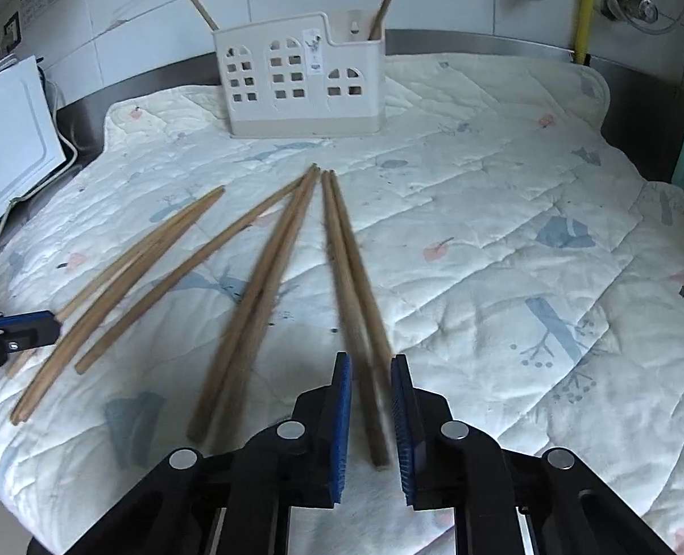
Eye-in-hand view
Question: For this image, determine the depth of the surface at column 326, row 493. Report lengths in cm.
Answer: 6.6

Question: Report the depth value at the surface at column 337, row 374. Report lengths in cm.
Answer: 10.7

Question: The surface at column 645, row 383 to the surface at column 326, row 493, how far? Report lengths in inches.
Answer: 6.1

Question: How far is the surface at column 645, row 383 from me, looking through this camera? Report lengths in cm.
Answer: 11.5

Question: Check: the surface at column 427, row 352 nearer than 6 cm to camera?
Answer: No.

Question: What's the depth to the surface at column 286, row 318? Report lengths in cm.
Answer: 17.4

